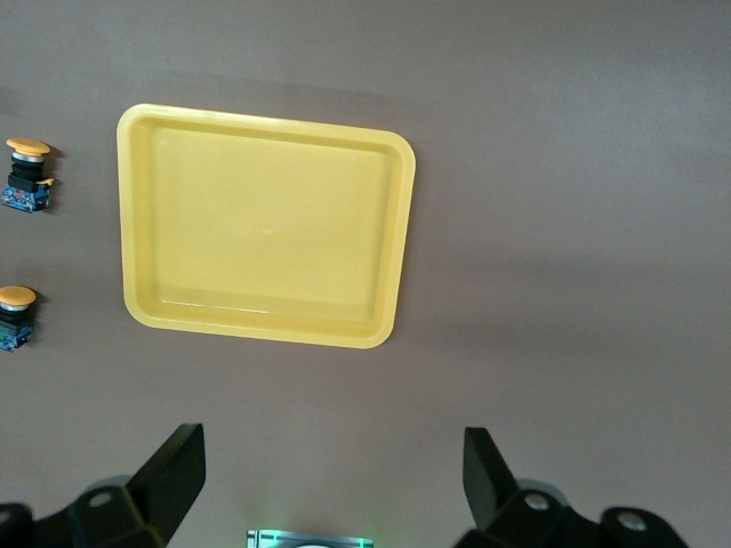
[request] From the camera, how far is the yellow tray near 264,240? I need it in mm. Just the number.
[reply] 546
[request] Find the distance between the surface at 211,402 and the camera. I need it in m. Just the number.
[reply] 0.61
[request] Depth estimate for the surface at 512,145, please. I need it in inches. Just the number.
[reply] 20
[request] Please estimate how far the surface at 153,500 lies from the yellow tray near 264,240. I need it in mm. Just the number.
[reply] 450
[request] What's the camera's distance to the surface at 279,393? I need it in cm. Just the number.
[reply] 61
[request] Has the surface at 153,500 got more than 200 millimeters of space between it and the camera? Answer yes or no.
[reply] no
